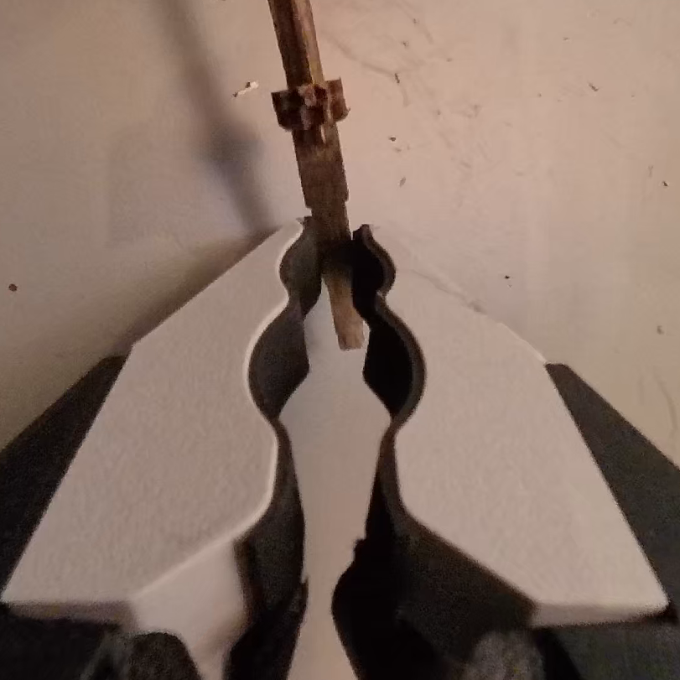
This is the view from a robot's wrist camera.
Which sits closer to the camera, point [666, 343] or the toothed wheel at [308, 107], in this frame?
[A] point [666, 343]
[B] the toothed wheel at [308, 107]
B

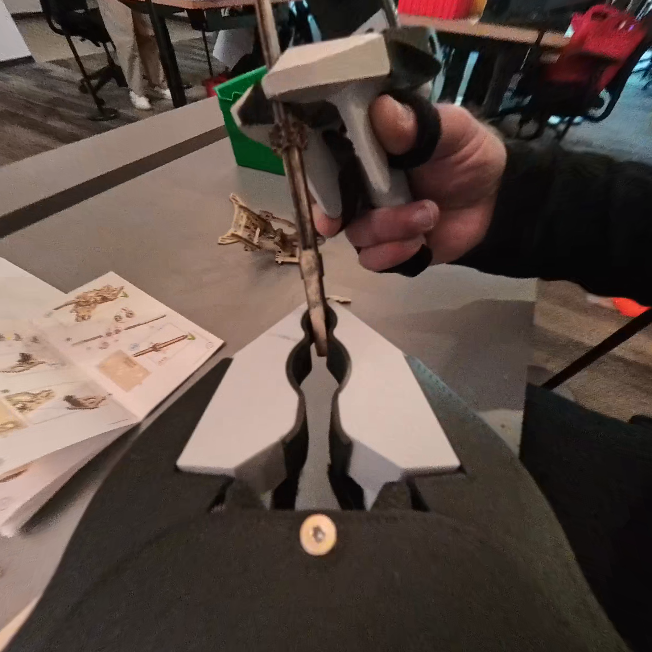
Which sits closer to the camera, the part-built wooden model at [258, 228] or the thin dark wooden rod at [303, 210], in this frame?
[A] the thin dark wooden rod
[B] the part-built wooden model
A

